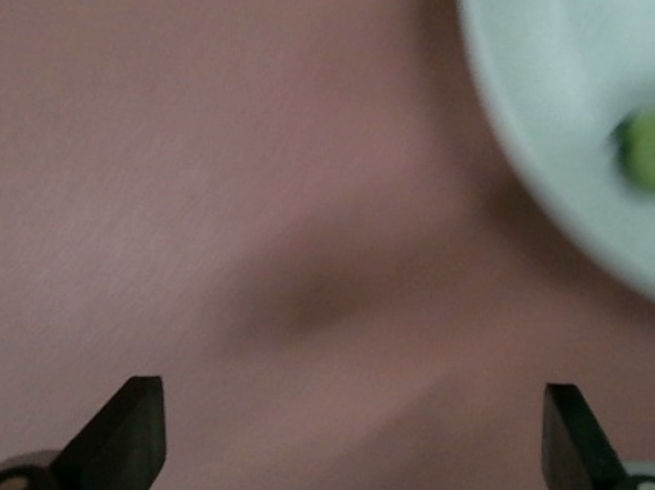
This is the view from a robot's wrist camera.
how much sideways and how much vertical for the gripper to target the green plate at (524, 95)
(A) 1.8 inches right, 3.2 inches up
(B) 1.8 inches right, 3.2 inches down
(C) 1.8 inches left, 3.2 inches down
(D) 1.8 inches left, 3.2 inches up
(A)
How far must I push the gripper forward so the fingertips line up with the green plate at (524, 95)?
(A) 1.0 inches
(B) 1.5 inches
(A)
